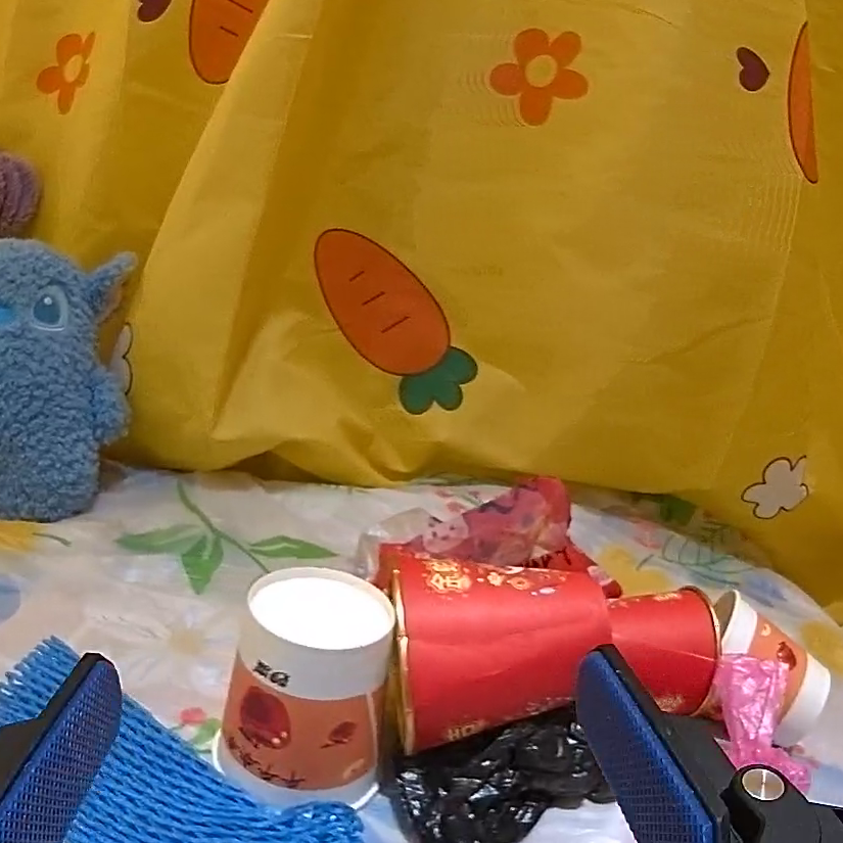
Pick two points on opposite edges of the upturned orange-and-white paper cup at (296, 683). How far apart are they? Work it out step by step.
Actual size: about 5.5 cm
Edge pixels: (231, 675), (386, 695)
Apparent size = sqrt((386 - 231)^2 + (695 - 675)^2) = 156 px
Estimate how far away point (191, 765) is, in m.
0.22
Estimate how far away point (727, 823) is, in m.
0.06
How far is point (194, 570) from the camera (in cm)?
35.4
